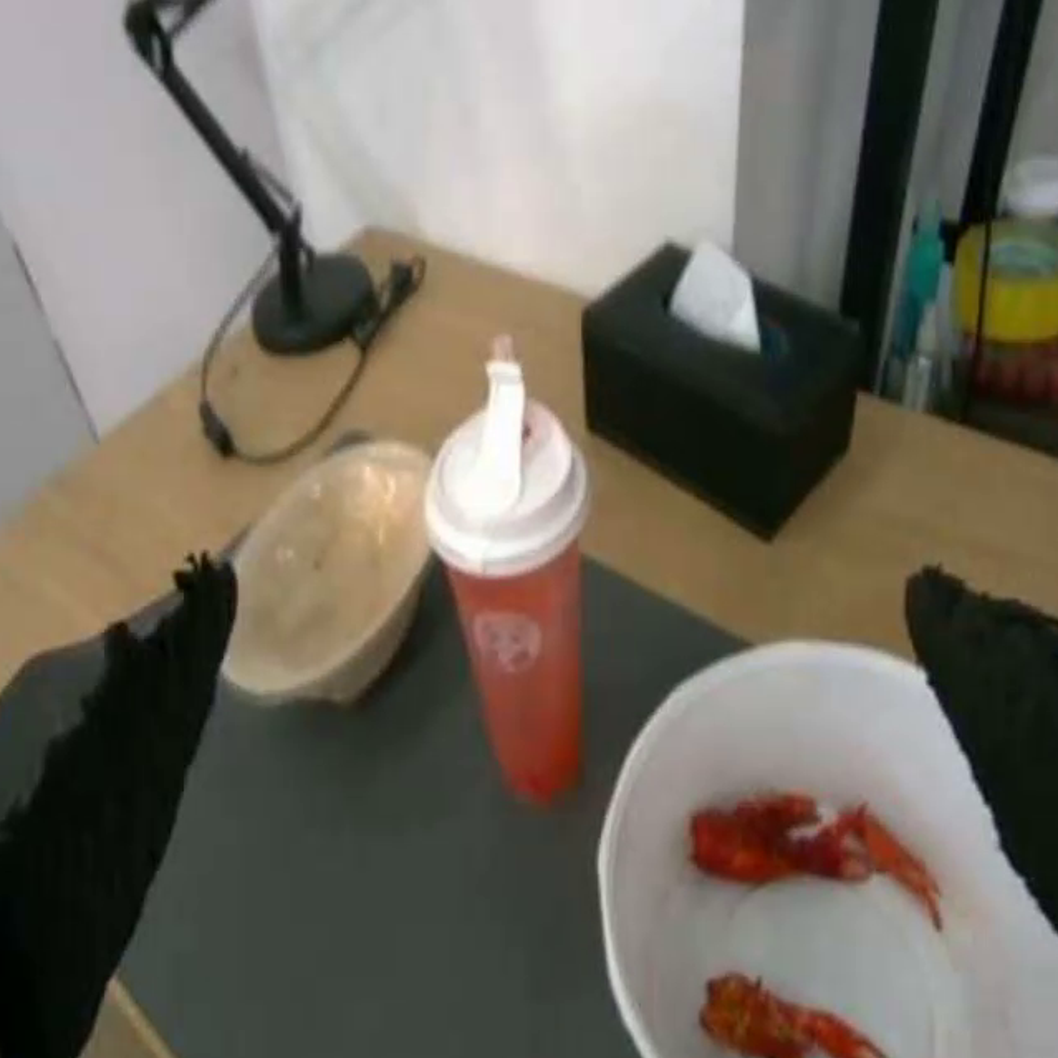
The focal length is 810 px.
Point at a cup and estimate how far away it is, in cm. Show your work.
Pixel: (510, 482)
Endpoints: (448, 574), (580, 578)
Span in pixels = sqrt((580 - 448)^2 + (578 - 574)^2) = 132 px
True span: about 7.3 cm
Distance from the camera = focal length * true span / span in pixels = 810 * 7.3 / 132 = 44.8 cm
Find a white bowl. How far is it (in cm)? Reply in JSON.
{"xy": [984, 1020], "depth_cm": 41.7}
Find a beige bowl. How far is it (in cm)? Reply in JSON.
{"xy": [333, 562], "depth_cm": 65.9}
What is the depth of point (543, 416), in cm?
44.2
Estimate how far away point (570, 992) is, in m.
0.46
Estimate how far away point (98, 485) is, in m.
0.81
